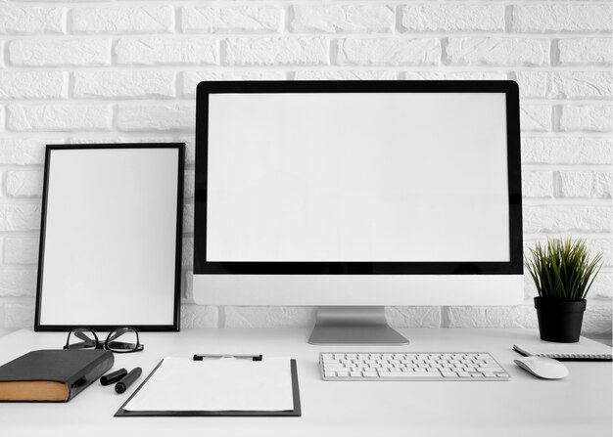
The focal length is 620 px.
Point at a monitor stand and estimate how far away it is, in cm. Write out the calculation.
Position in the image: (353, 327)
Edge pixels: (315, 324), (407, 340)
Apparent size = sqrt((407 - 315)^2 + (340 - 324)^2) = 93 px
Actual size ≈ 18.6 cm
Distance = focal length * actual size / apparent size = 620 * 18.6 / 93 = 124.0 cm
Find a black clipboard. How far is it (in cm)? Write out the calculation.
Position in the image: (216, 413)
Edge pixels: (115, 415), (299, 399)
Apparent size = sqrt((299 - 115)^2 + (415 - 399)^2) = 185 px
Actual size ≈ 23.5 cm
Distance = focal length * actual size / apparent size = 620 * 23.5 / 185 = 78.8 cm
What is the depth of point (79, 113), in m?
1.39
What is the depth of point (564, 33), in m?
1.38
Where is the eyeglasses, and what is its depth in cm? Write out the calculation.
Position in the image: (112, 342)
Edge pixels: (67, 338), (144, 346)
Apparent size = sqrt((144 - 67)^2 + (346 - 338)^2) = 77 px
Actual size ≈ 14.0 cm
Distance = focal length * actual size / apparent size = 620 * 14.0 / 77 = 112.7 cm
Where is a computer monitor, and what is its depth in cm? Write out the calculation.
Position in the image: (357, 198)
Edge pixels: (196, 198), (519, 198)
Apparent size = 519 - 196 = 323 px
Actual size ≈ 60.8 cm
Distance = focal length * actual size / apparent size = 620 * 60.8 / 323 = 116.7 cm
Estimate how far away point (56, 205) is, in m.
1.32
